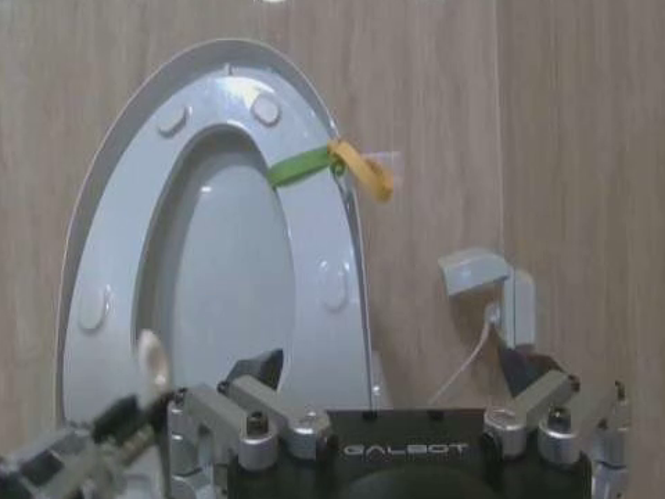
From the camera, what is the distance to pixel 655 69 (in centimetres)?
40.4

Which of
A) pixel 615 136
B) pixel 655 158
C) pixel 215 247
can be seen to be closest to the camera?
pixel 655 158

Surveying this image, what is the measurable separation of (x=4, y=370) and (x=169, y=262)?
1.774ft

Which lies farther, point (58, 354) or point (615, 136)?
point (58, 354)

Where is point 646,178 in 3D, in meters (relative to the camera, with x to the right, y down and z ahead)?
(0.324, -0.055, 0.427)

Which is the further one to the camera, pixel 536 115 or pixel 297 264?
pixel 536 115

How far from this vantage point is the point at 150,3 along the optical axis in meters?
0.903

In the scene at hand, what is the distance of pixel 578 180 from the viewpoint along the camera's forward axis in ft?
1.877

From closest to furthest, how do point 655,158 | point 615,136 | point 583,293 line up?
point 655,158 → point 615,136 → point 583,293

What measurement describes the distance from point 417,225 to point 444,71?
241 mm

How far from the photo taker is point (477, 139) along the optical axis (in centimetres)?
87.9

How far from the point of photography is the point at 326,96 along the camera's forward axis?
2.953 ft

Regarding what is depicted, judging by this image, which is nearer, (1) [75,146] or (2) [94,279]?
(2) [94,279]

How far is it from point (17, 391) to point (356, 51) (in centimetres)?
83.7

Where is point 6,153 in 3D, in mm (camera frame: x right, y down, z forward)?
(-644, -145, 938)

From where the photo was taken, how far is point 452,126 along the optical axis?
884mm

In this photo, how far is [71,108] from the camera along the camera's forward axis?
92.7 centimetres

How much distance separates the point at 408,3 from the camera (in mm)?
880

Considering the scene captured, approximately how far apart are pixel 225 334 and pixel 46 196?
0.541 metres

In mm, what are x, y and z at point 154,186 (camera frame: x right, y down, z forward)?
(-237, -65, 623)

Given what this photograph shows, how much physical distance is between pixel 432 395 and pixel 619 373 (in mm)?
426

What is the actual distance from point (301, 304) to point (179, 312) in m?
0.190

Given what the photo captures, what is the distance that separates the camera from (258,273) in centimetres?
64.2
